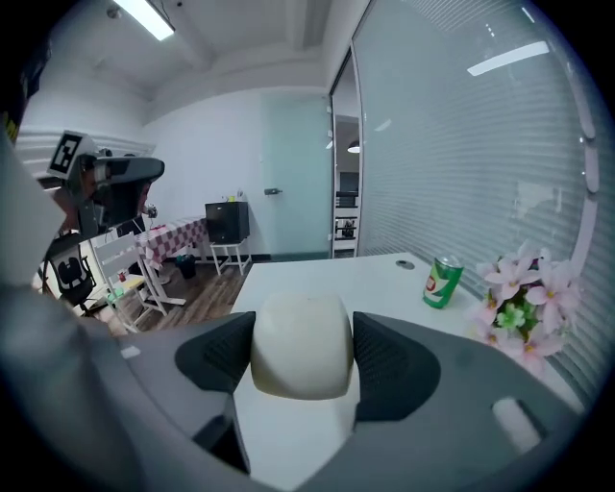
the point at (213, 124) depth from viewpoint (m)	1.43
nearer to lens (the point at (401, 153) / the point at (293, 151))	point at (401, 153)
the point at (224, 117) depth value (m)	1.42
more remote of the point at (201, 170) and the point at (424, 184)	point at (201, 170)
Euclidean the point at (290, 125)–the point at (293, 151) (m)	0.35
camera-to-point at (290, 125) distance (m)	1.54
